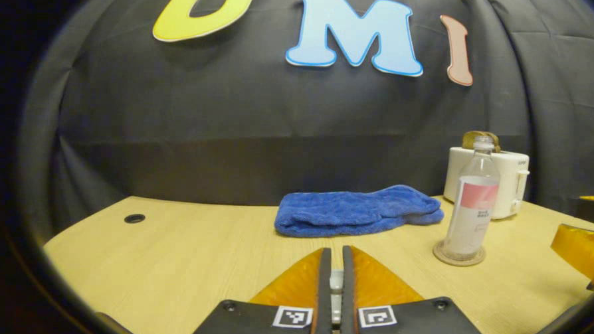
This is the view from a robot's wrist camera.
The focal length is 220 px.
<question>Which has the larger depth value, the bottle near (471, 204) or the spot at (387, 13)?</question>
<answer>The spot at (387, 13)</answer>
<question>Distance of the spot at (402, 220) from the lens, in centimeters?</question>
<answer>38.0 centimeters</answer>
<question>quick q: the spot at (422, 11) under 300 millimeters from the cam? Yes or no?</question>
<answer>No</answer>
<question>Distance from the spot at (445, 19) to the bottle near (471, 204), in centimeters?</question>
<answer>75.5 centimeters</answer>
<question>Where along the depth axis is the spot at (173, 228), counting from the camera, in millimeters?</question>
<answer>365 millimeters</answer>
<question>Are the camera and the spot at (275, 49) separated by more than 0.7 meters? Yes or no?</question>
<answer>No</answer>
